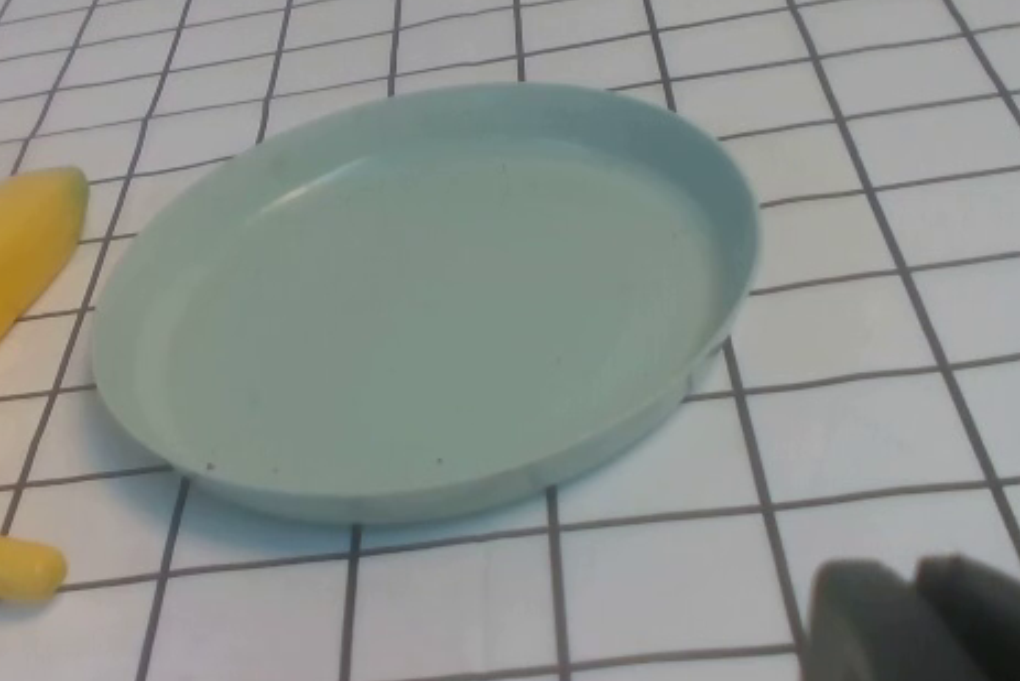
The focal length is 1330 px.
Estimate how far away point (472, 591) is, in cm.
32.1
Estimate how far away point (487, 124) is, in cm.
46.7
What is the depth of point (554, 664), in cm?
30.0
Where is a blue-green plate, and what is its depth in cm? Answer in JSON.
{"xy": [428, 305], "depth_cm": 40.5}
